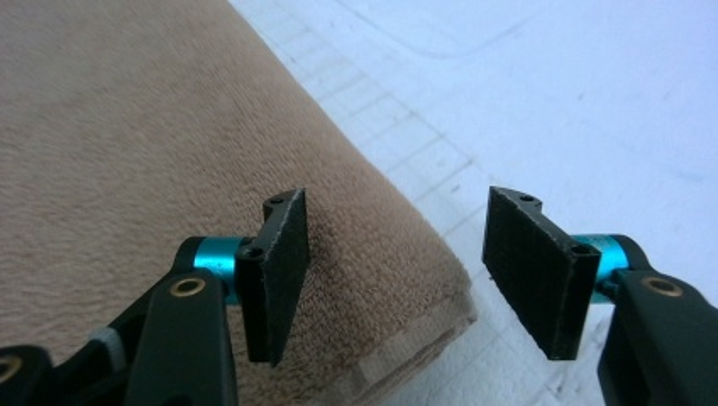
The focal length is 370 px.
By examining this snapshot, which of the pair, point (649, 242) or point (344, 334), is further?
point (649, 242)

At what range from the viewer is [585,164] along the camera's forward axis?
0.159 meters

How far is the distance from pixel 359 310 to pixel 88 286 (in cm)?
8.4

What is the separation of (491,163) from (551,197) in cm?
2.8

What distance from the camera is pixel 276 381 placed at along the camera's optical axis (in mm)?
87

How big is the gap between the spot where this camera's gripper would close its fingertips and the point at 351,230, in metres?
0.012

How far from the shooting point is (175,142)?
161 mm

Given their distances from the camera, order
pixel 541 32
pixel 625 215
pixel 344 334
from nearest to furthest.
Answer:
pixel 344 334
pixel 625 215
pixel 541 32

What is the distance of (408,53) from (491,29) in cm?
5.3

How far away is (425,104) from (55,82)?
0.193 m

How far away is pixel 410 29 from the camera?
0.219 metres

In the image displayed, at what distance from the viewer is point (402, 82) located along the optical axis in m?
0.194

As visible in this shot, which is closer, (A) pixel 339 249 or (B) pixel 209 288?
(B) pixel 209 288

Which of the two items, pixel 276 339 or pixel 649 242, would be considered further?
pixel 649 242

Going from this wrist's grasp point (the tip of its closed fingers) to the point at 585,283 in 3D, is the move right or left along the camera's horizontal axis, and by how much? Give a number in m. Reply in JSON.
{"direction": "right", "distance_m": 0.033}

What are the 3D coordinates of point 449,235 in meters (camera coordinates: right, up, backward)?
(0.035, -0.013, -0.144)

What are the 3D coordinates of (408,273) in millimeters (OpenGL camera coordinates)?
(13, -18, -96)

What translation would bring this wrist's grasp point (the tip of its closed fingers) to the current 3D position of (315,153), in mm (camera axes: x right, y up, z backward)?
(-25, 26, -29)

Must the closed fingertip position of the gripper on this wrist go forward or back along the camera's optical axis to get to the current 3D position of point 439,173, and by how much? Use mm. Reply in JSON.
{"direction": "forward", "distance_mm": 48}

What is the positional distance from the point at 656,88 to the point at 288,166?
0.607 ft

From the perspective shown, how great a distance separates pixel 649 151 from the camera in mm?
161

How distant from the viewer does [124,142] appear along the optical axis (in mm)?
165

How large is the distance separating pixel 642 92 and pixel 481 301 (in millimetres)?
142

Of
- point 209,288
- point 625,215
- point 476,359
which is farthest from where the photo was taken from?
point 625,215

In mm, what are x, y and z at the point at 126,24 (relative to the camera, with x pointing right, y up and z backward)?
(-135, 104, -212)

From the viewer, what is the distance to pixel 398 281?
3.75 inches

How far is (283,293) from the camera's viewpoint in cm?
7.9
